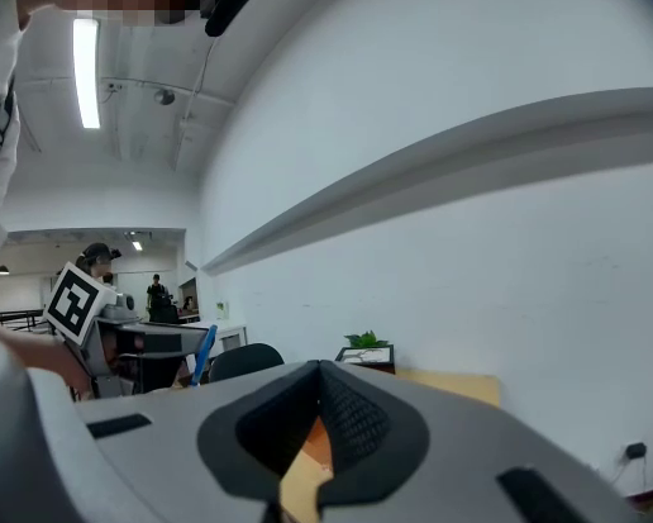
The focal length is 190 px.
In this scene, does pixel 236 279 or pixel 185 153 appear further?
pixel 185 153

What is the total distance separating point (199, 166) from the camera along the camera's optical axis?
2.651m

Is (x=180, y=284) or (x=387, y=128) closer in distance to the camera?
(x=387, y=128)

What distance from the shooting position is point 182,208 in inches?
101.81

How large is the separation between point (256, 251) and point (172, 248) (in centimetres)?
491.1

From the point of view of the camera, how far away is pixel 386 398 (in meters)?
0.065

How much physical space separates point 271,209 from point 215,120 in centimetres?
198.0

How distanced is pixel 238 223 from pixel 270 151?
609 millimetres

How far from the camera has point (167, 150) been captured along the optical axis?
7.116 ft

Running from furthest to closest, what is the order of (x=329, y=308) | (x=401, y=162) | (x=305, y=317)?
(x=305, y=317) → (x=329, y=308) → (x=401, y=162)

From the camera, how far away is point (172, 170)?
2.483 meters

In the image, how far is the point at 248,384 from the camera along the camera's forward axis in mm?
72

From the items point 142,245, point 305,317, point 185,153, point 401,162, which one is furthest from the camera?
point 142,245

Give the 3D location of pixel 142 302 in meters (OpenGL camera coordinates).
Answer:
(-4.902, -1.051, -3.794)

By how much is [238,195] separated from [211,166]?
4.294 feet

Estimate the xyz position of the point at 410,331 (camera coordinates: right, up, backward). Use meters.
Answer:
(0.322, -0.263, -0.672)

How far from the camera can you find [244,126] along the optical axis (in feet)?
4.584

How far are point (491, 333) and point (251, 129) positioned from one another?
188.2 centimetres

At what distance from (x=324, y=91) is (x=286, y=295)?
1.164 m

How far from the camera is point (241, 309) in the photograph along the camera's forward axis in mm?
1784

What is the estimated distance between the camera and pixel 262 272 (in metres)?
1.438

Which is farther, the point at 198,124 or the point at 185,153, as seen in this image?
the point at 185,153

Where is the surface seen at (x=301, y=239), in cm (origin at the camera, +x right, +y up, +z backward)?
(-14.3, 12.5, -109.7)
